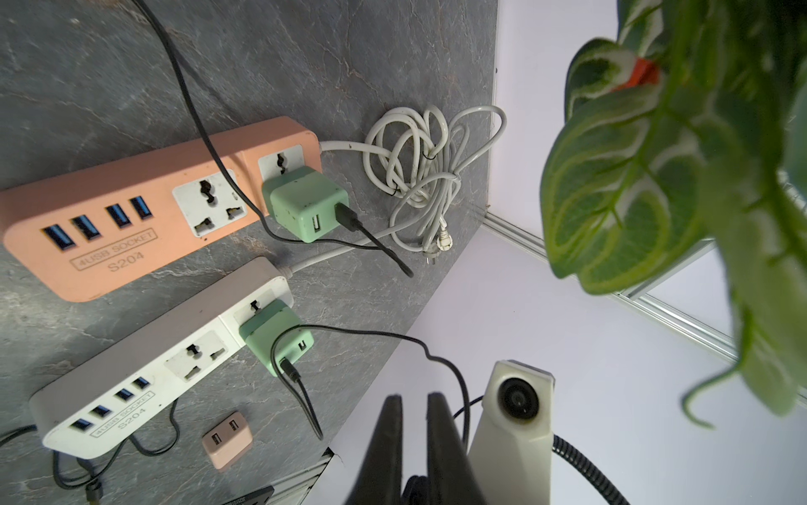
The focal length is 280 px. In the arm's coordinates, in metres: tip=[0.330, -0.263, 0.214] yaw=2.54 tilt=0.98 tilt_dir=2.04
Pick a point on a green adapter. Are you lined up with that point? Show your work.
Green adapter: at (301, 195)
Spot straight below the gripper: (177, 201)
Gap right in the picture ≈ 0.055 m
Gap up in the picture ≈ -0.016 m (as if seen from straight overhead; perspective puts the point's pixel above the landing spot)
Picture right, in the arm's axes = (cos(yaw), sin(yaw)) = (cos(2.54), sin(2.54)) = (-0.824, 0.566)
Picture up, in the arm's axes = (-sin(yaw), cos(yaw)) = (-0.566, -0.824)
Move = gap right × picture right + gap up × picture up = 0.055 × (-0.824, 0.566) + (-0.016) × (-0.566, -0.824) = (-0.036, 0.044) m
Target = tip + move = (0.330, -0.263) + (-0.036, 0.044) = (0.294, -0.219) m
Distance to move = √((-0.036)² + 0.044²) = 0.057 m
Lined up (within 0.02 m)? 0.057 ≥ 0.02, so no
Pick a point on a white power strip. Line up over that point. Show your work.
White power strip: at (102, 400)
Spot straight below the gripper: (177, 201)
Gap right in the picture ≈ -0.099 m
Gap up in the picture ≈ -0.086 m
Picture right, in the arm's axes = (cos(yaw), sin(yaw)) = (cos(2.54), sin(2.54)) = (-0.824, 0.566)
Picture up, in the arm's axes = (-sin(yaw), cos(yaw)) = (-0.566, -0.824)
Move = gap right × picture right + gap up × picture up = -0.099 × (-0.824, 0.566) + (-0.086) × (-0.566, -0.824) = (0.130, 0.015) m
Target = tip + move = (0.330, -0.263) + (0.130, 0.015) = (0.460, -0.248) m
Distance to move = √(0.130² + 0.015²) = 0.131 m
Lined up to begin with (within 0.02 m)? 0.131 ≥ 0.02, so no
